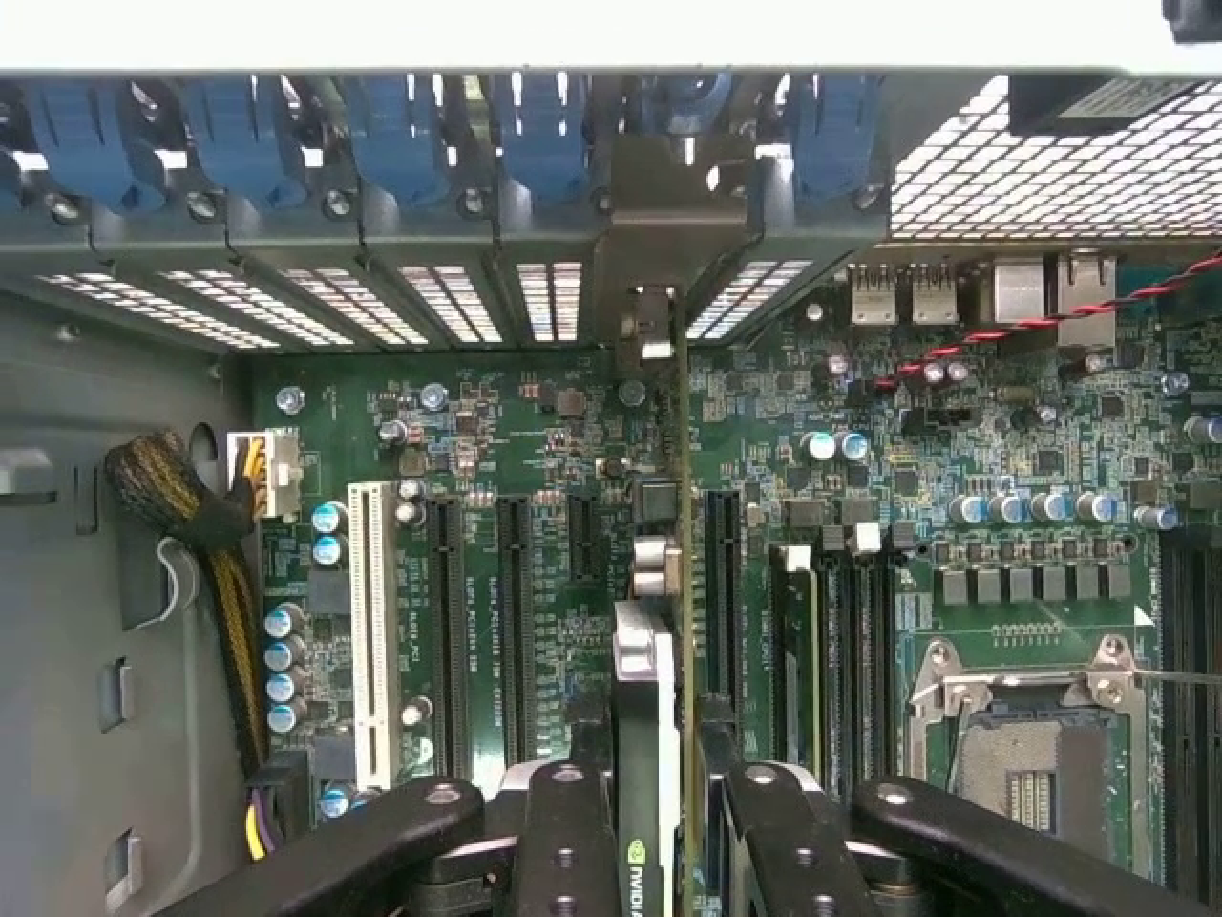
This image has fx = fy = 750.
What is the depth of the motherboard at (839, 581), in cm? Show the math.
Real span ≈ 28.4 cm
Endpoints: (263, 578), (1198, 583)
Span in pixels = √((1198 - 263)² + (583 - 578)²) = 935 px
Depth = focal length · real span / span in pixels = 750 · 28.4 / 935 = 22.8 cm
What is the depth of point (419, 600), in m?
0.220
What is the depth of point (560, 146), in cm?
10.3
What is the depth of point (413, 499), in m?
0.217
